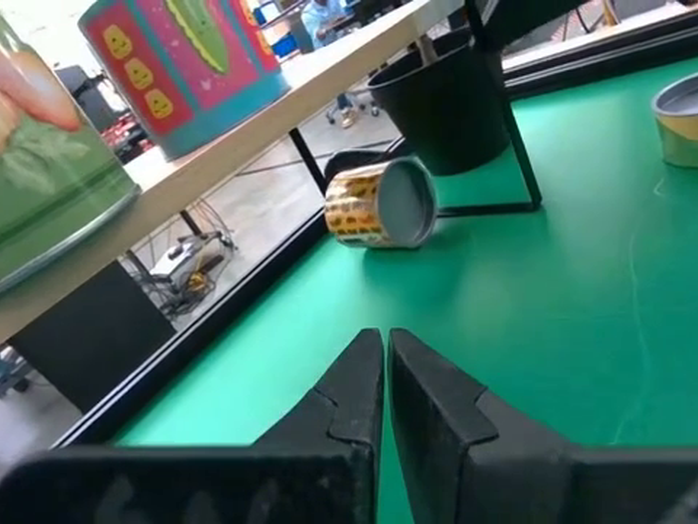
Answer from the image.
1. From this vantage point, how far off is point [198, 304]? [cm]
Its depth is about 276.4 cm.
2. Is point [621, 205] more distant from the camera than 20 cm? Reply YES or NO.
YES
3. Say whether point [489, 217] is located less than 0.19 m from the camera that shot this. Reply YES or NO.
NO
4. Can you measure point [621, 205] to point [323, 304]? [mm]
Straight line: 198 mm.
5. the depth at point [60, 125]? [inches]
4.8 in, roughly.
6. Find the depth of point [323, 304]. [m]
It's about 0.340 m away.
